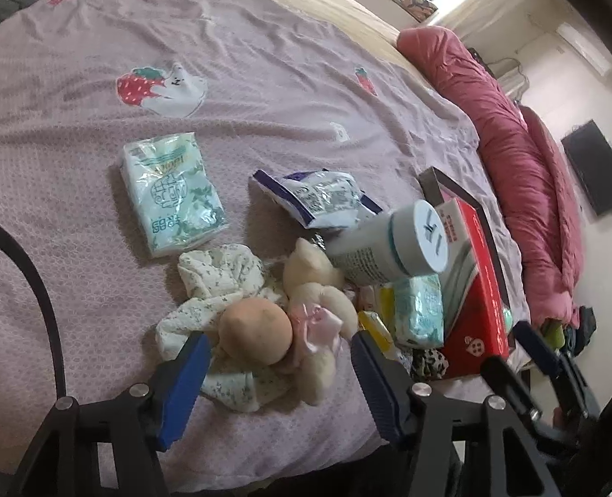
- Relative to the camera, is pixel [233, 476] nearer than pixel [461, 324]? (Y/N)
- Y
- Estimate depth: pixel [306, 291].
- ~0.170 m
- Based on this photo, what's the distance between pixel [341, 215] and pixel [461, 324]?
- ~0.159 m
- Measure the straight-line distance from pixel [168, 55] to pixel [233, 476].
- ~0.396 m
- Checking: how far is pixel [157, 101] from my camera right now?
- ~0.192 m
